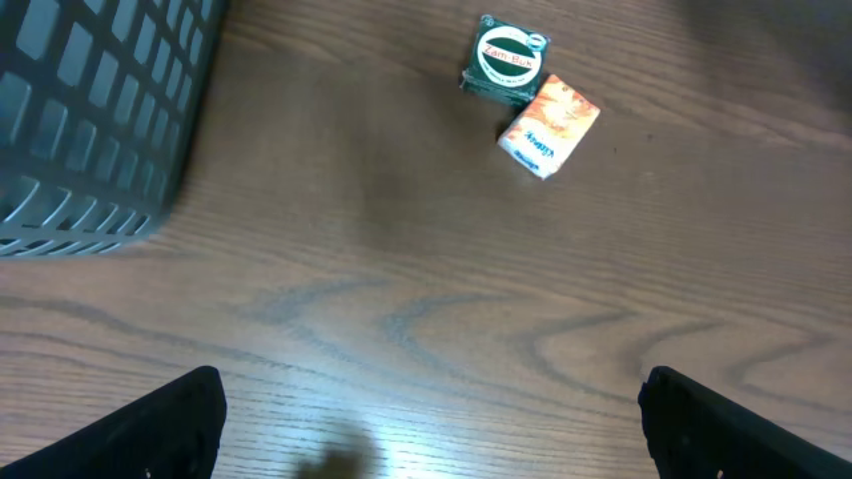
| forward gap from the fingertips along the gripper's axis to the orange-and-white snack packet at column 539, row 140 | 11 in. |
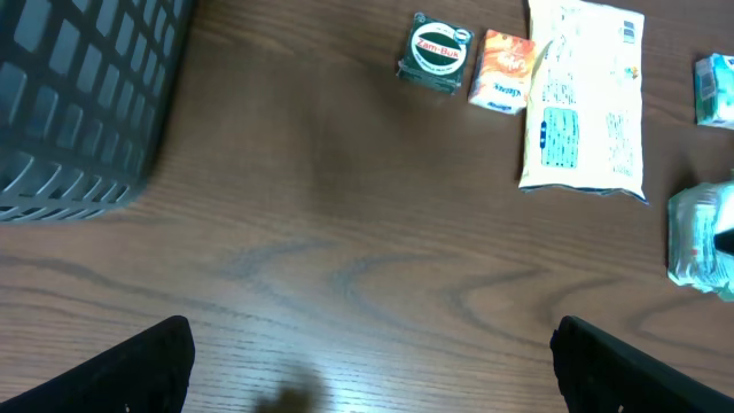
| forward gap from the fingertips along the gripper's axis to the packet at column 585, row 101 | 12 in. |
